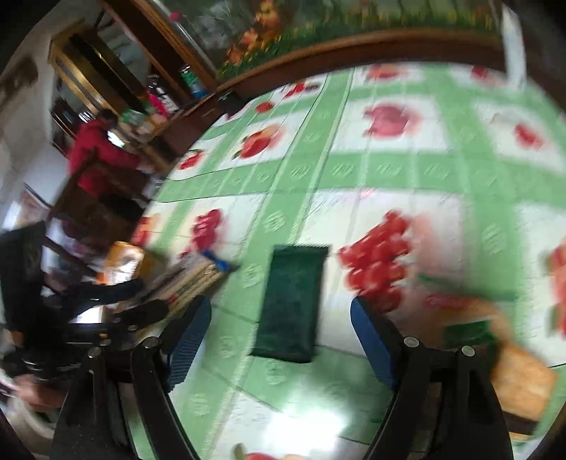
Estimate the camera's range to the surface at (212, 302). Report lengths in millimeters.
198 millimeters
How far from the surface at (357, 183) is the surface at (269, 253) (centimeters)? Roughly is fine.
11 centimeters
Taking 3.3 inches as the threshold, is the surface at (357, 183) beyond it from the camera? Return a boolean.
true
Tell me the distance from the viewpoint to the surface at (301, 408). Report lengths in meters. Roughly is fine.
0.11 meters
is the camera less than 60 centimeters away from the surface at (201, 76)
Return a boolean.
false
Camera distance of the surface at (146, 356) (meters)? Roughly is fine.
0.06 meters
